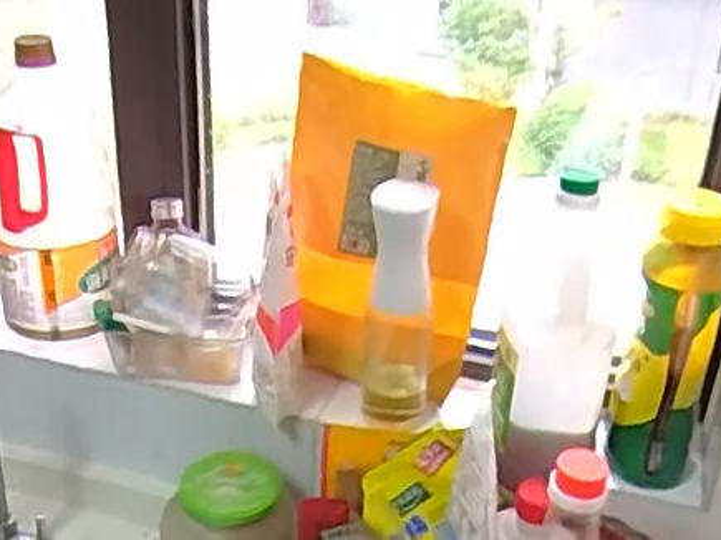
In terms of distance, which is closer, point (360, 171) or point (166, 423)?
point (360, 171)

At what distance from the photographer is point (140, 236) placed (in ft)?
2.74

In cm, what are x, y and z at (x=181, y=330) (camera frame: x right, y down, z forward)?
(-15.9, 5.4, 85.8)

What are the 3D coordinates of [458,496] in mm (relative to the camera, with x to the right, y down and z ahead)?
(69, 161, 688)

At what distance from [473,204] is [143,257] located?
289 mm

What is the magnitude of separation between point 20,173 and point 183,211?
14.5 cm

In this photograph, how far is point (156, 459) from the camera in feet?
3.01

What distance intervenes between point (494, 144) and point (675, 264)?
16.8 cm

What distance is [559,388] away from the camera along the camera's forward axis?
0.73 meters

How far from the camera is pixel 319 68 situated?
776mm

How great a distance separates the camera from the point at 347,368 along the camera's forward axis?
0.89 meters

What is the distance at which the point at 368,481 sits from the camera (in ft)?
2.48

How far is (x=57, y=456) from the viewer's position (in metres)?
0.95

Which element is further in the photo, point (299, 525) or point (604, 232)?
point (299, 525)

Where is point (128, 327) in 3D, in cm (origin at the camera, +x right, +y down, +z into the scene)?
(-20.4, 5.0, 84.9)

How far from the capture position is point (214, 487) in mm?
791

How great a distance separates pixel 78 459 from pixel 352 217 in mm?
372

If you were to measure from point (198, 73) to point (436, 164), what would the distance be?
21.5 cm

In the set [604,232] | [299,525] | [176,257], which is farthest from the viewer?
[176,257]

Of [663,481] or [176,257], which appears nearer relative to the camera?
[663,481]

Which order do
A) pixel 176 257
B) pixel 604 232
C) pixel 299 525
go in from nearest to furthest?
pixel 604 232 < pixel 299 525 < pixel 176 257

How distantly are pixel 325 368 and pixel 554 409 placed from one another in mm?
252

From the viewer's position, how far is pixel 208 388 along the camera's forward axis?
886 millimetres
